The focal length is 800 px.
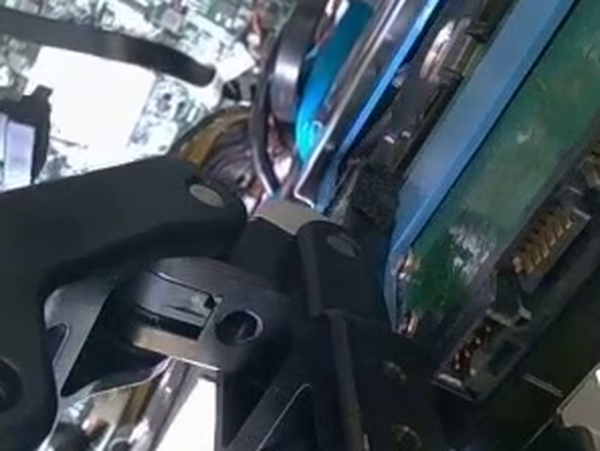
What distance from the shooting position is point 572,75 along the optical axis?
98 millimetres

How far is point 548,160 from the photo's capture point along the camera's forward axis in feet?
0.315

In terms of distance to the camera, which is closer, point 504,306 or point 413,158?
point 504,306

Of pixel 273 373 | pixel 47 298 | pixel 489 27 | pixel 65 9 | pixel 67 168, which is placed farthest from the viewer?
pixel 67 168

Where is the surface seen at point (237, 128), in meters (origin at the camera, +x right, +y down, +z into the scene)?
(-0.021, -0.033, 0.284)

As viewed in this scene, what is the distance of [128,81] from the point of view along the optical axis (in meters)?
0.340

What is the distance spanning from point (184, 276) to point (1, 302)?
0.107 ft

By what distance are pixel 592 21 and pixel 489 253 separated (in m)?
0.032

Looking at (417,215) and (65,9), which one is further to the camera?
(65,9)

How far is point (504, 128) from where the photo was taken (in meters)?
0.112

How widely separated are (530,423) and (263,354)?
3.7cm

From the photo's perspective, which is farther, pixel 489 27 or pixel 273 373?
pixel 489 27

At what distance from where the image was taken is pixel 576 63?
0.322 ft

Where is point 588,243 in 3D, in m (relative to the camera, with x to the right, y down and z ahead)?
(0.034, 0.002, 0.091)

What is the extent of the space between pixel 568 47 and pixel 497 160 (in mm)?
18

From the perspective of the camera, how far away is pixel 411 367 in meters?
0.091

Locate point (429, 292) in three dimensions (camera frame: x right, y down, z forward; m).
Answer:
(0.019, 0.010, 0.114)

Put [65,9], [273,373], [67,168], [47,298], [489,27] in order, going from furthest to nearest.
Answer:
[67,168], [65,9], [489,27], [273,373], [47,298]

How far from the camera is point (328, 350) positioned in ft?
0.295

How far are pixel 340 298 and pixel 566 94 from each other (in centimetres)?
3.9

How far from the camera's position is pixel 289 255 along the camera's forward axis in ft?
0.382

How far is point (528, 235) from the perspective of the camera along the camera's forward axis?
96 mm

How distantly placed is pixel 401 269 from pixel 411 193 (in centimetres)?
1.4
